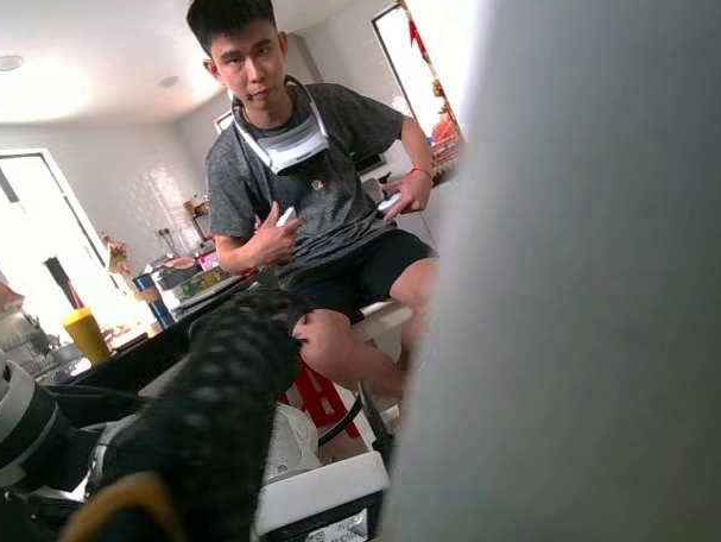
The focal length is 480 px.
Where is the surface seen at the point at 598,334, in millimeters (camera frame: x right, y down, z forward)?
(40, 11, 79)

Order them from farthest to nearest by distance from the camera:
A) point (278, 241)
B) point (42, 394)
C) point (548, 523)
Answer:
point (278, 241), point (42, 394), point (548, 523)

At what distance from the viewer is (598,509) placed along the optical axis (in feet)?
0.251

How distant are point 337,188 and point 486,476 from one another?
960 millimetres

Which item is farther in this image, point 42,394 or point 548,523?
point 42,394

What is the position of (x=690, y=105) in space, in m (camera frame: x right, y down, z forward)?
(0.056, -0.028, 0.080)

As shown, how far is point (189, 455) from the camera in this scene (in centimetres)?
6.3

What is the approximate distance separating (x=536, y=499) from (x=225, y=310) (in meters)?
0.067

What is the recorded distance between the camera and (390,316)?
0.980 m

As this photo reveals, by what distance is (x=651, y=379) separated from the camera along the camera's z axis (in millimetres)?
76

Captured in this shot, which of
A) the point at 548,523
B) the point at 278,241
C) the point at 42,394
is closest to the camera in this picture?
the point at 548,523

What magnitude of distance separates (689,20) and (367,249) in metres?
0.934

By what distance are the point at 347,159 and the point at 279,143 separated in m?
0.146

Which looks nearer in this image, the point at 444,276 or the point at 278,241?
the point at 444,276

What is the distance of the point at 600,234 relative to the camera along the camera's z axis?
81mm

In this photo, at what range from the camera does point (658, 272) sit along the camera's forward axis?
0.078 m

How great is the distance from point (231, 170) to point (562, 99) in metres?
0.981

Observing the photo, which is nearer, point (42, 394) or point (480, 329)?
point (480, 329)

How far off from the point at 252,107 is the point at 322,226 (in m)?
0.281

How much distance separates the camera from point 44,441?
1.005 feet

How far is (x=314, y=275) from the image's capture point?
1025 mm

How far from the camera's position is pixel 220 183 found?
100.5cm

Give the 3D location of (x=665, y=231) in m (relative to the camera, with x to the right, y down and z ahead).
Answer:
(0.050, -0.007, 0.078)
